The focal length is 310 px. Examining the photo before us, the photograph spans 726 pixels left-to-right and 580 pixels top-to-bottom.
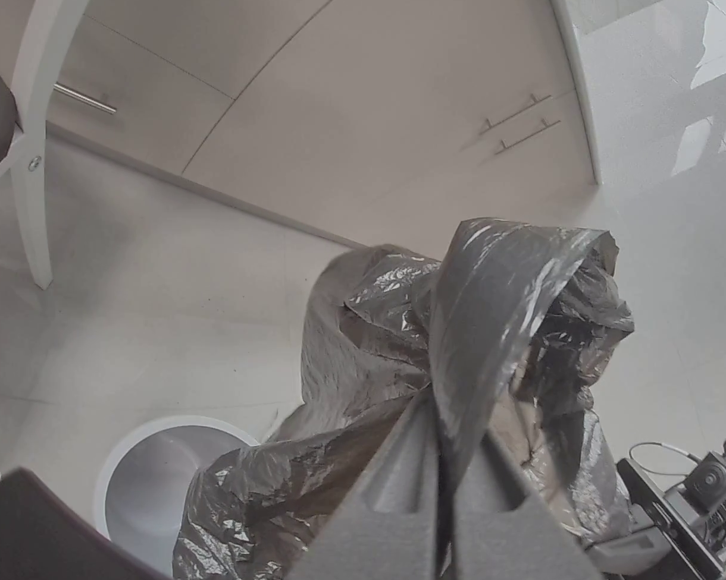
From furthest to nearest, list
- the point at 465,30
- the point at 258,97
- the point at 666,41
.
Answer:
1. the point at 666,41
2. the point at 258,97
3. the point at 465,30

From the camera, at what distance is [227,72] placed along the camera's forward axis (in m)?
0.354

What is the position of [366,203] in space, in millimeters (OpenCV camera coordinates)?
(5, -199, 703)

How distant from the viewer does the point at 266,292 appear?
2.482ft

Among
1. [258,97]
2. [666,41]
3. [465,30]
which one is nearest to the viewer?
[465,30]

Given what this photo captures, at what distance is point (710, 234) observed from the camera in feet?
1.477

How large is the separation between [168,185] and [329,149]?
0.394m

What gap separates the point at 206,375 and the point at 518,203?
2.816 ft

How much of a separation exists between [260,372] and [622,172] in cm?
107.1

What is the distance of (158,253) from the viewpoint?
58.5 centimetres

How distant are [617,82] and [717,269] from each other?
0.670 meters

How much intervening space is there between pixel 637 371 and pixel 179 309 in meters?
1.045

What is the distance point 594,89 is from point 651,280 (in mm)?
662

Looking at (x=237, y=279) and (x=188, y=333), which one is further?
(x=237, y=279)

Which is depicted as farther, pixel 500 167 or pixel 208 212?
pixel 208 212

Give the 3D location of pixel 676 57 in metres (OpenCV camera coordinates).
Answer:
(0.959, -0.712, 0.459)

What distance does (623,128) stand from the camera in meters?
0.614

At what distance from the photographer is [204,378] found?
0.589 m

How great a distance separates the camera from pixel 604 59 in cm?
64.0

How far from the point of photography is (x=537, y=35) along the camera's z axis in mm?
298

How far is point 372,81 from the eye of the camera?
39.0 cm

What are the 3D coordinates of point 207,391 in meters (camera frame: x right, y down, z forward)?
(-0.304, 0.199, 0.585)

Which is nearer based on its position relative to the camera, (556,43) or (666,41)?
(556,43)
